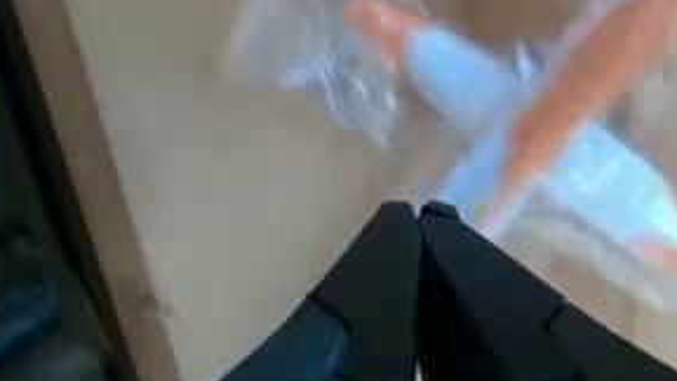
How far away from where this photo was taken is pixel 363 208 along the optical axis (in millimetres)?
136

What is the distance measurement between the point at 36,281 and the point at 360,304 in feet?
0.19

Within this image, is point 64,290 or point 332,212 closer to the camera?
point 64,290

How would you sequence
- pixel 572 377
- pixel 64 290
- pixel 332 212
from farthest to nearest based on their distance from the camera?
1. pixel 332 212
2. pixel 64 290
3. pixel 572 377

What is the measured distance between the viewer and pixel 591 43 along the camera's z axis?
0.393ft

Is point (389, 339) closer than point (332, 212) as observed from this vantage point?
Yes

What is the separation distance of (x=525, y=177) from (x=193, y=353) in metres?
0.07

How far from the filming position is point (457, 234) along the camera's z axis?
0.10 meters

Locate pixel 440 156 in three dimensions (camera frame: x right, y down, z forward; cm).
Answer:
(1.7, -0.6, 13.1)

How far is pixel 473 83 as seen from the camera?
12.2cm

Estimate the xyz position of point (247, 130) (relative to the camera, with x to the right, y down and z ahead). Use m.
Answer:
(-0.015, -0.010, 0.129)

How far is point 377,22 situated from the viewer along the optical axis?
0.12 metres

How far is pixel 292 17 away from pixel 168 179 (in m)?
0.04

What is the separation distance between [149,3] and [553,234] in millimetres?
79

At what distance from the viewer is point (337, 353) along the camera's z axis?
6.6 centimetres

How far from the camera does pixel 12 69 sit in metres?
0.12

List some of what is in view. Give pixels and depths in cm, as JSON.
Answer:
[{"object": "wrapped orange toothbrush", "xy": [579, 114], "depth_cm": 12.3}]

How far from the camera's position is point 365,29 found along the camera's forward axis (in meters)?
0.12
